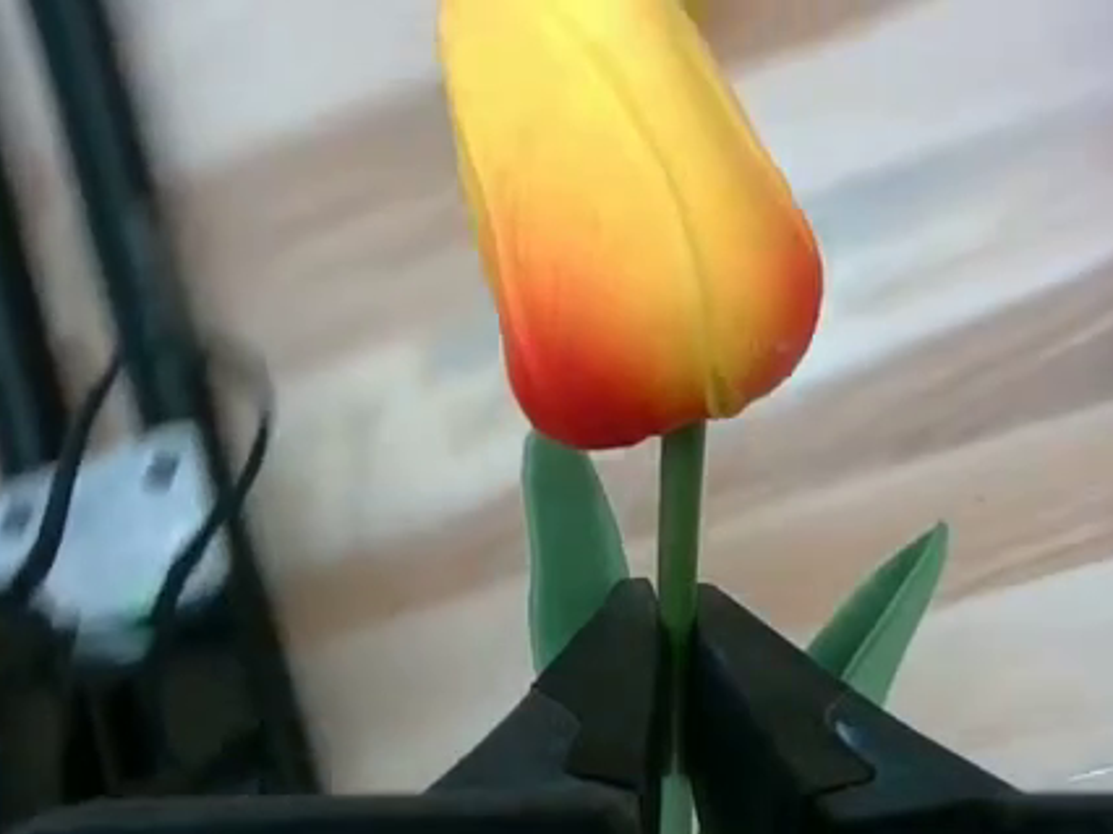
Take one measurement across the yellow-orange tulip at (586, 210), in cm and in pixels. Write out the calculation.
True span ≈ 3.0 cm
Opposite edges: (478, 237), (772, 164)
Span in the image = √((772 - 478)² + (237 - 164)²) = 303 px
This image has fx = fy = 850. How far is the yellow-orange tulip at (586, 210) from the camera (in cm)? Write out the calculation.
Distance = focal length · true span / span in the image = 850 · 3.0 / 303 = 8.4 cm
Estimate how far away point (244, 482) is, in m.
0.290
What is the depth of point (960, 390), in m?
0.262
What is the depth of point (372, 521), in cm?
28.8
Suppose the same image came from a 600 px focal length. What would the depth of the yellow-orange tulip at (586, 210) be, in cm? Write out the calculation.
Distance = focal length · true span / span in the image = 600 · 3.0 / 303 = 5.9 cm
